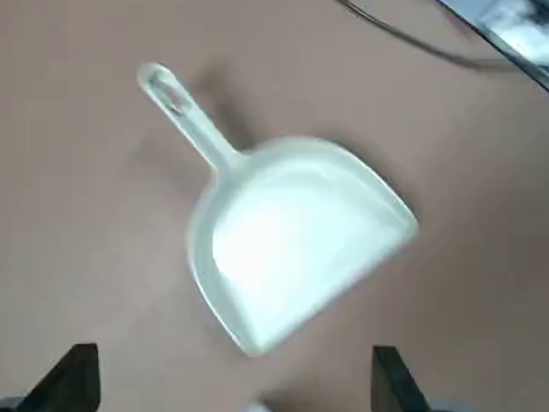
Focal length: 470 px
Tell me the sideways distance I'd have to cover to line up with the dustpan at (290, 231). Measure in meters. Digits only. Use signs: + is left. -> -0.032
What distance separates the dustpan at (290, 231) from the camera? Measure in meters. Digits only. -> 0.520
